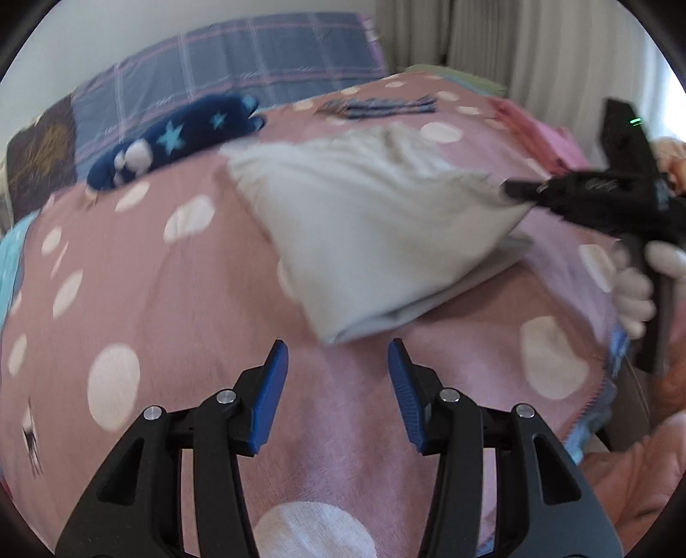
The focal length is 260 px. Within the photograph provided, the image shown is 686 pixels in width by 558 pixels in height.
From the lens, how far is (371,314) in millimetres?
138

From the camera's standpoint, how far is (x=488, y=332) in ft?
0.502

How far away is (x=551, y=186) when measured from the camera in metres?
0.146

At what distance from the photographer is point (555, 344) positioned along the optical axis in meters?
0.140

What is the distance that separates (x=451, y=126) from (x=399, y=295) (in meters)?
0.396

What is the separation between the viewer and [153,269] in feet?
0.666

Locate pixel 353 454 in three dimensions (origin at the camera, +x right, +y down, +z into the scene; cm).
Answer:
(0.7, 8.8, 11.2)

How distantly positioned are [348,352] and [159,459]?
0.386 feet

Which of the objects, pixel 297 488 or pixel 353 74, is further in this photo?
pixel 353 74

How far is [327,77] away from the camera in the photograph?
90.1 cm

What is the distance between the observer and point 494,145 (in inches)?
13.44

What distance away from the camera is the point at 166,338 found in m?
0.158

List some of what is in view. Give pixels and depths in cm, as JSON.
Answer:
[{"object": "plaid pillow", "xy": [240, 73], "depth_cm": 74.7}, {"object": "pink polka-dot blanket", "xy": [150, 301], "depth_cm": 18.0}]

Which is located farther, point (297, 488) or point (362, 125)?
point (362, 125)

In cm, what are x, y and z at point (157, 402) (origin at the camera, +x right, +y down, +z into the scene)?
(-11.8, 7.9, 12.7)

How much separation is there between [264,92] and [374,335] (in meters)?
1.044

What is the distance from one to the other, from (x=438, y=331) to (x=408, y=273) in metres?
0.043

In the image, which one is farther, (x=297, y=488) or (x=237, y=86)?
(x=237, y=86)
